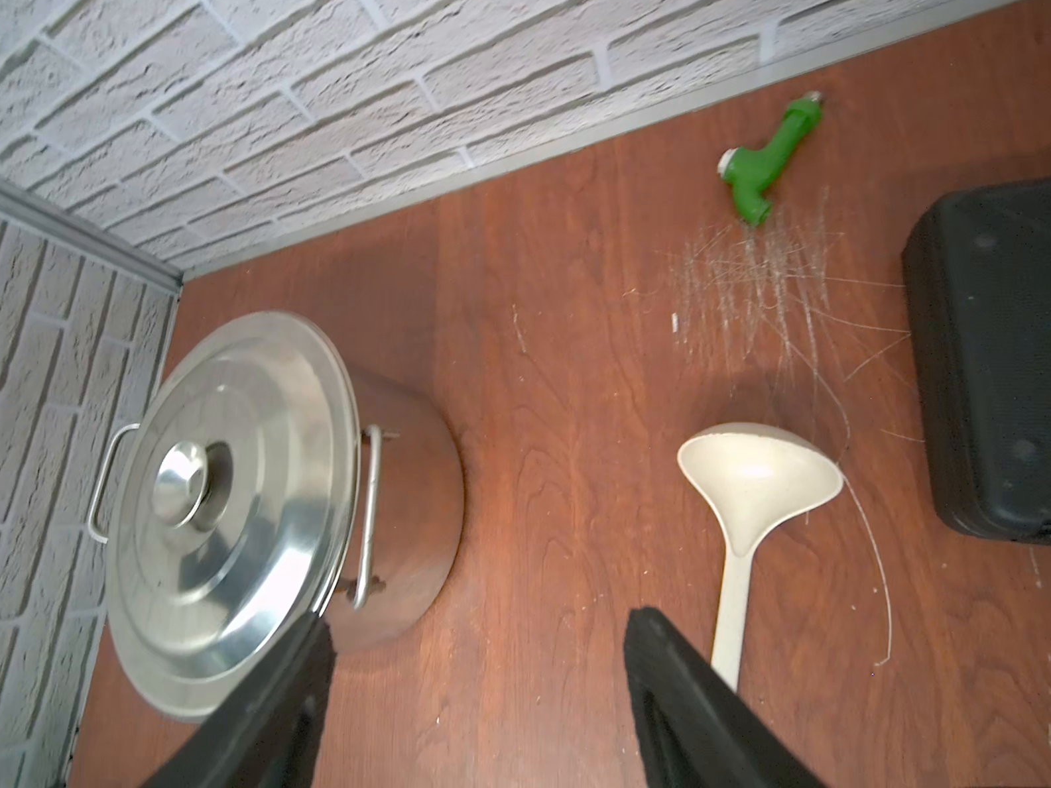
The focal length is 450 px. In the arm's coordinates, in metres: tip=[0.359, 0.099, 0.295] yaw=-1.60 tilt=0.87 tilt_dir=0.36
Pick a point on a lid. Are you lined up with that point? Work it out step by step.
Lid: pixel (231, 527)
Going straight down, the gripper lands at: (642, 570)
Gap right in the image ≈ -0.241 m
Gap up in the image ≈ 0.027 m
Image right, in the arm's axes = (cos(yaw), sin(yaw)) = (cos(-1.60), sin(-1.60)) = (-0.029, -1.000)
Image up, in the arm's axes = (-sin(yaw), cos(yaw)) = (1.000, -0.029)
Move = gap right · image right + gap up · image up = -0.241 · (-0.029, -1.000) + 0.027 · (1.000, -0.029) = (0.034, 0.240) m
Goal = tip + move = (0.359, 0.099) + (0.034, 0.240) = (0.393, 0.339) m
Length of the move = √(0.034² + 0.240²) = 0.242 m
Lined up (within 0.02 m)? 0.242 ≥ 0.02, so no
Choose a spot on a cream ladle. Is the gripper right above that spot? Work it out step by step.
Cream ladle: pixel (762, 474)
Going straight down, the gripper lands at: (642, 570)
Gap right in the image ≈ 0.086 m
Gap up in the image ≈ 0.059 m
Image right, in the arm's axes = (cos(yaw), sin(yaw)) = (cos(-1.60), sin(-1.60)) = (-0.029, -1.000)
Image up, in the arm's axes = (-sin(yaw), cos(yaw)) = (1.000, -0.029)
Move = gap right · image right + gap up · image up = 0.086 · (-0.029, -1.000) + 0.059 · (1.000, -0.029) = (0.057, -0.088) m
Goal = tip + move = (0.359, 0.099) + (0.057, -0.088) = (0.416, 0.011) m
Length of the move = √(0.057² + (-0.088)²) = 0.105 m
Lined up (within 0.02 m)? 0.105 ≥ 0.02, so no
